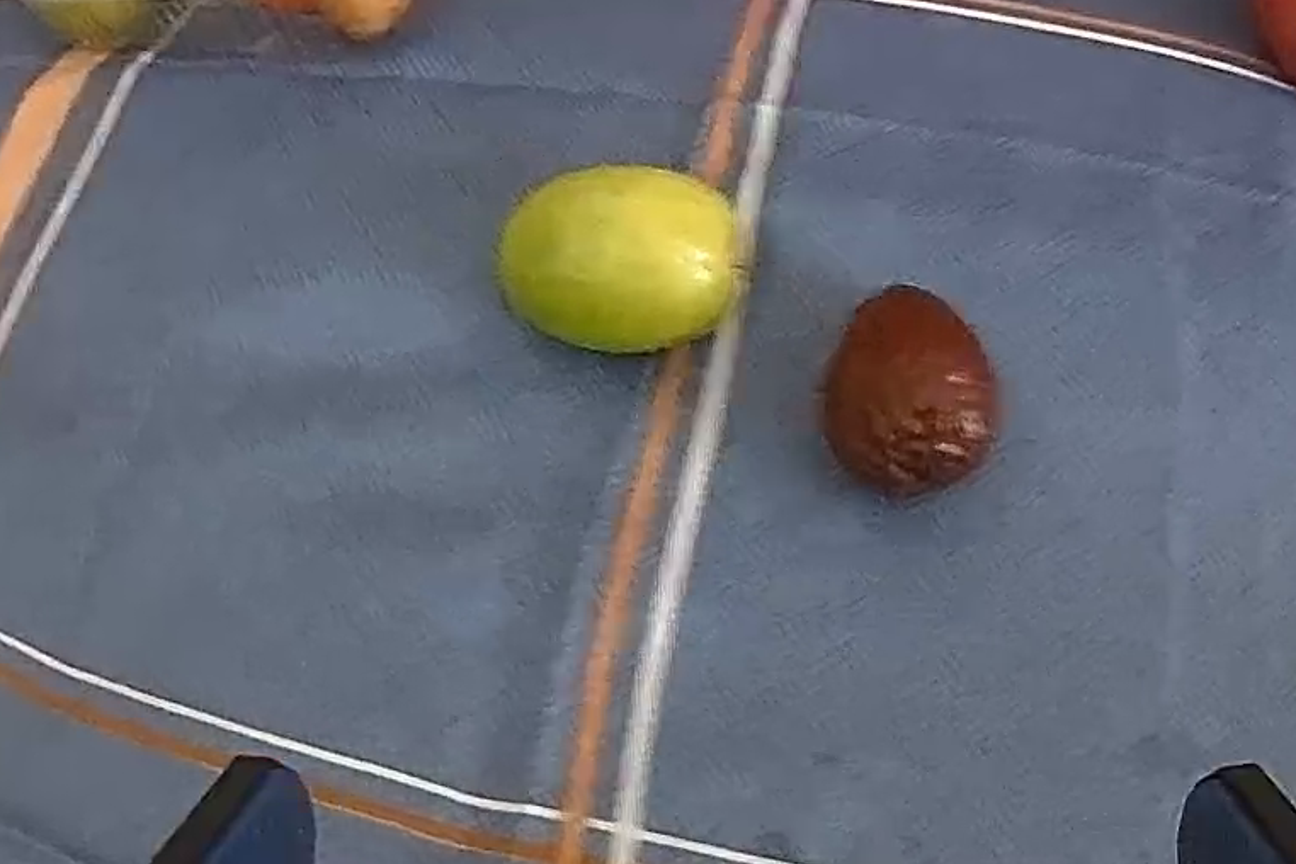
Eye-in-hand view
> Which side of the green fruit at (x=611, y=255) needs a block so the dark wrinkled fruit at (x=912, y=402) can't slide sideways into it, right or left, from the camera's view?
right
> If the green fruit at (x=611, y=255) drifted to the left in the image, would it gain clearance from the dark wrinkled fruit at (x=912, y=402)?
yes
